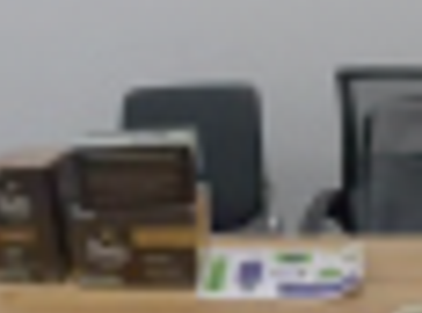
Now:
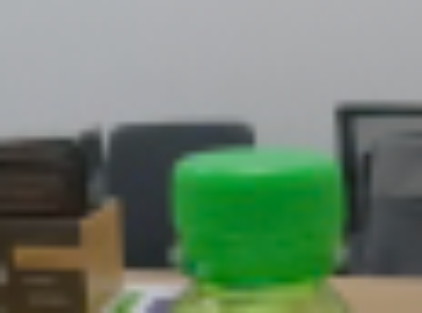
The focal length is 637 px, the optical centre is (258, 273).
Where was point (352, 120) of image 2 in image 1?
[351, 82]
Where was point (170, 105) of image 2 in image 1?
[176, 68]
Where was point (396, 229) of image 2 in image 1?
[396, 182]
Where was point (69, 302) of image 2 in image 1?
[182, 272]
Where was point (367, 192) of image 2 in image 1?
[368, 151]
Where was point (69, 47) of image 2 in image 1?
[76, 16]
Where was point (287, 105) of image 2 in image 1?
[285, 65]
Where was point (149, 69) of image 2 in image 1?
[154, 35]
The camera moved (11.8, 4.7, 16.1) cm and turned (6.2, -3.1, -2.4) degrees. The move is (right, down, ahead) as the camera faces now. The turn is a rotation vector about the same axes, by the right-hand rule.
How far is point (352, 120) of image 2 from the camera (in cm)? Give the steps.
Same point in image 1: (351, 82)
Lens distortion: too large to triangulate
Depth by eye ≈ 134.5 cm
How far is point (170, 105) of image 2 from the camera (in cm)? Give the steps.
Same point in image 1: (176, 68)
Lens distortion: too large to triangulate
Depth by eye ≈ 167.0 cm
